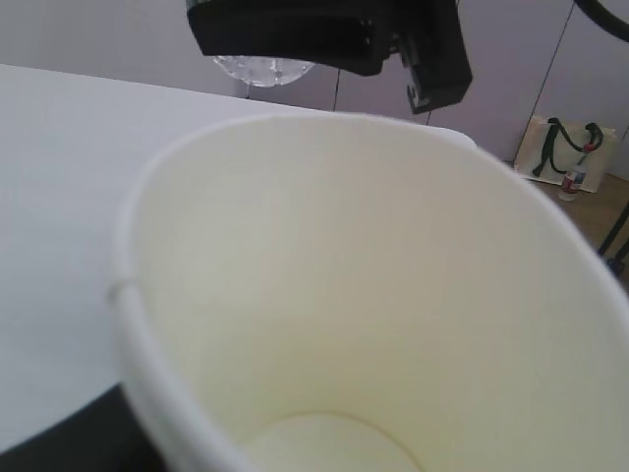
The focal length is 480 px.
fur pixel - not in frame
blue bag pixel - not visible
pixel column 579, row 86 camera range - 1725 millimetres
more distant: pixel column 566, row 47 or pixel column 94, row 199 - pixel column 566, row 47
